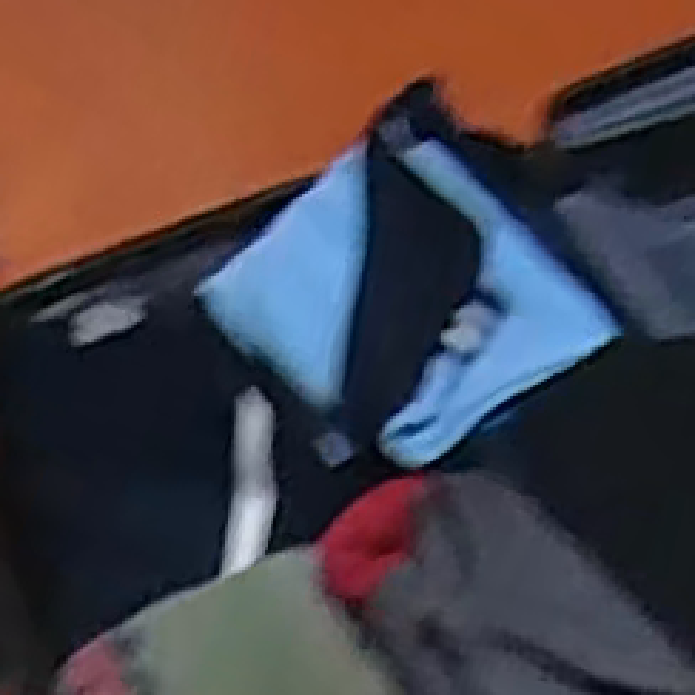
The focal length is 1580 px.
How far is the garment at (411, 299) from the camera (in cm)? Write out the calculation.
Endpoints: (278, 384), (517, 150)
Real size ≈ 20.1 cm
Size in pixels = sqrt((517 - 278)^2 + (384 - 150)^2) = 334 px
Distance = focal length * real size / size in pixels = 1580 * 20.1 / 334 = 95.1 cm
